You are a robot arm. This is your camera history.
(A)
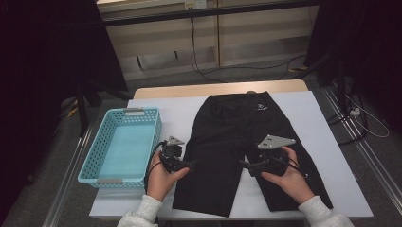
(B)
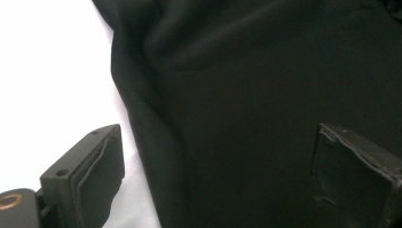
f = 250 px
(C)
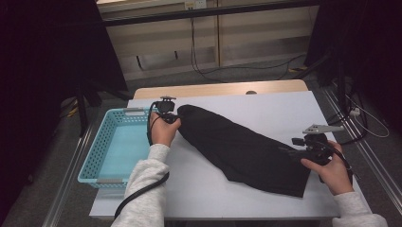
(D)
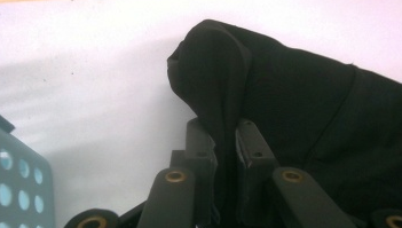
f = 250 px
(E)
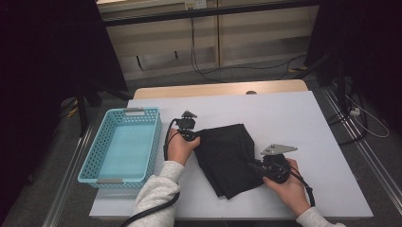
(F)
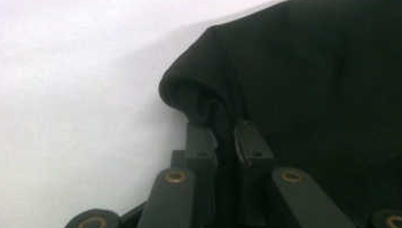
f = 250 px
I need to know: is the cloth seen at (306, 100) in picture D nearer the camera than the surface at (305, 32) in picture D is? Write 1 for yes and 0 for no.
1

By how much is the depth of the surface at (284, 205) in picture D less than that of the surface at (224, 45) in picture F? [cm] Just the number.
6.1

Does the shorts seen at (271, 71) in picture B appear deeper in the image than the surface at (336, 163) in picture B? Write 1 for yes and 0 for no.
1

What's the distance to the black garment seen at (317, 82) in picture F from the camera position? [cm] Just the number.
13.9

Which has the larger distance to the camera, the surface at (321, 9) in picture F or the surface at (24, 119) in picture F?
surface at (321, 9) in picture F

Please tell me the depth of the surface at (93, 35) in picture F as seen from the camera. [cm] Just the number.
12.1

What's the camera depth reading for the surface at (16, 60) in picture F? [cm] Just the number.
11.0

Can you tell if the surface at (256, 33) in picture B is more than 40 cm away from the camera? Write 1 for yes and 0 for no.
0

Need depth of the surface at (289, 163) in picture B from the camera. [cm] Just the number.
12.9

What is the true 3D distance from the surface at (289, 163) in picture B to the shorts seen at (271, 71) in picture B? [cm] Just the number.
5.9

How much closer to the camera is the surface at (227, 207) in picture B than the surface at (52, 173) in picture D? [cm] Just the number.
3.6

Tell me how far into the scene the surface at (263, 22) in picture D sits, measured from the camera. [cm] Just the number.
23.4

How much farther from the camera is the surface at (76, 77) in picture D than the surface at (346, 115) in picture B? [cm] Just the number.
3.2

